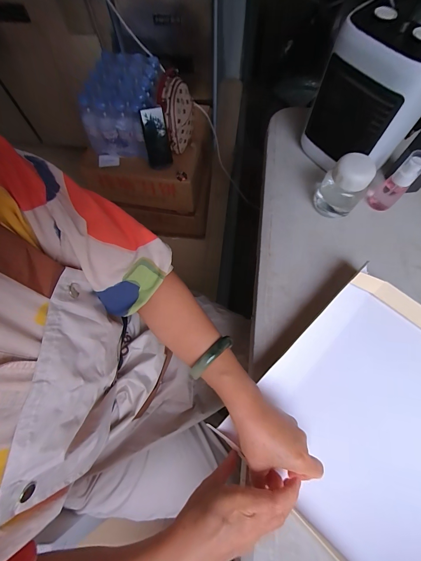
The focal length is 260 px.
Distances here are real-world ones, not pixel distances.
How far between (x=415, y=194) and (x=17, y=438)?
2.367 feet

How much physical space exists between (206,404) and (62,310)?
14.55 inches

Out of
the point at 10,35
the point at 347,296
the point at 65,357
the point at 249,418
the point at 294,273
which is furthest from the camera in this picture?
the point at 10,35

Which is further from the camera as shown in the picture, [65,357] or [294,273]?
[294,273]

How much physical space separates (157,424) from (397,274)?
508mm

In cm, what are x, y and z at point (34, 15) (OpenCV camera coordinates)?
(-62.1, -93.3, 92.8)

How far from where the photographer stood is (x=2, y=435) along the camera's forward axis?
0.204 metres

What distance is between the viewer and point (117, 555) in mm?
273

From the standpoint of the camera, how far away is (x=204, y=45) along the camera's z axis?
999 mm

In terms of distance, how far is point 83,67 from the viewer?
3.416 feet

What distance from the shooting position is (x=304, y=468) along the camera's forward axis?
11.62 inches

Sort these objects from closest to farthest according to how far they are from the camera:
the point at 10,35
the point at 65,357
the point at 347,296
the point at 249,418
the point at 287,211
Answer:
the point at 65,357, the point at 249,418, the point at 347,296, the point at 287,211, the point at 10,35

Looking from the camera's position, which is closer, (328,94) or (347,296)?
(347,296)

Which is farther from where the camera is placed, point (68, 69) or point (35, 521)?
point (68, 69)

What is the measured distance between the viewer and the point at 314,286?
45.6 centimetres

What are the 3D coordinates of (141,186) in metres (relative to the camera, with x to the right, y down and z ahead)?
(-0.252, -0.343, 0.961)

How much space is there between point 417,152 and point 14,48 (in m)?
1.434

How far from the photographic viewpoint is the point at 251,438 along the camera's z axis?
0.944 ft

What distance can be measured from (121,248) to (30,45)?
1270 millimetres

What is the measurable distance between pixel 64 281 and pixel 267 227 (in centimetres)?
36.9

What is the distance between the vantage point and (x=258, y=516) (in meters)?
0.268

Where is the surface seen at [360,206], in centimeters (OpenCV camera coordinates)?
(29.7, -14.7, 52.1)

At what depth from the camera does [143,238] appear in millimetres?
313
